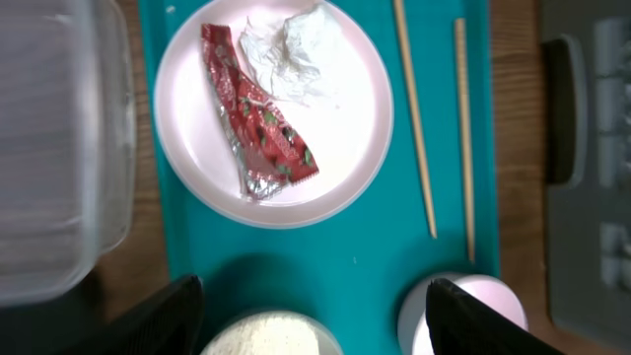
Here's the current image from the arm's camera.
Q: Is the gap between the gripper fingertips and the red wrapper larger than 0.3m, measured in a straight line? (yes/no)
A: No
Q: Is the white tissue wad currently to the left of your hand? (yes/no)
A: Yes
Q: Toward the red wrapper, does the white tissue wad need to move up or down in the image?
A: Down
